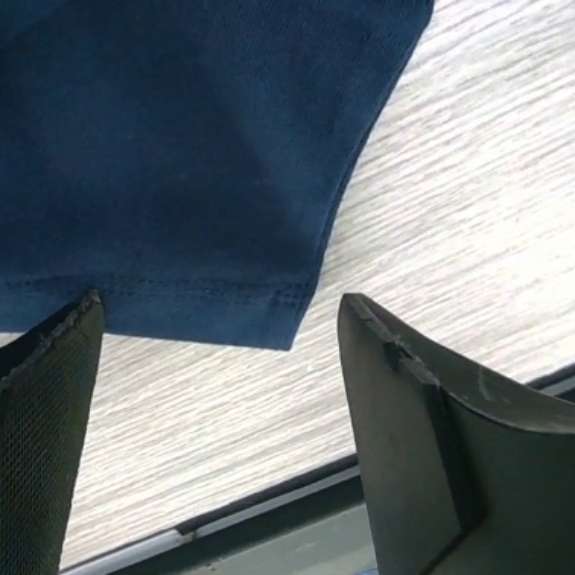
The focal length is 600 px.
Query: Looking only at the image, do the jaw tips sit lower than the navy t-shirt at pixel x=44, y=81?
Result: Yes.
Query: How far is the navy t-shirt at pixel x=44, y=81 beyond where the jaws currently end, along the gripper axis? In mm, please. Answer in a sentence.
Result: To be level with the navy t-shirt at pixel x=44, y=81, the gripper must still advance 13 mm.
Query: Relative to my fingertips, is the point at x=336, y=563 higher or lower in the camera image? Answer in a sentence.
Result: The point at x=336, y=563 is lower in the camera image.
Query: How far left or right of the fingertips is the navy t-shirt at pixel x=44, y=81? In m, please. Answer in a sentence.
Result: The TCP must translate sideways to align with the navy t-shirt at pixel x=44, y=81, by 0.033 m to the left.
